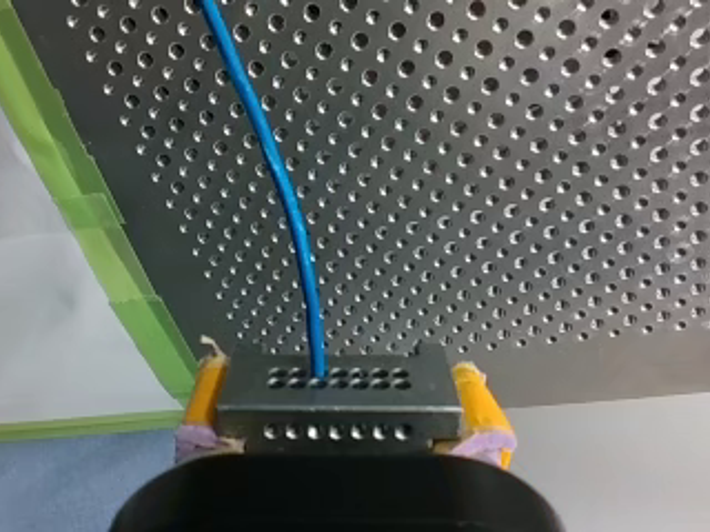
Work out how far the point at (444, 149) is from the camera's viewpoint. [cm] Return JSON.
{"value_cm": 38.9}

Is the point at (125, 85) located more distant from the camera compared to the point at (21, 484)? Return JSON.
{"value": false}

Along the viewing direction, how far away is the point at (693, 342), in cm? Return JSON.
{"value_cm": 44.9}

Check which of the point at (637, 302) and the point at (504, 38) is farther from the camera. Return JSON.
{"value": "point at (637, 302)"}

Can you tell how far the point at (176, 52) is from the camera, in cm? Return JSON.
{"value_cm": 37.2}

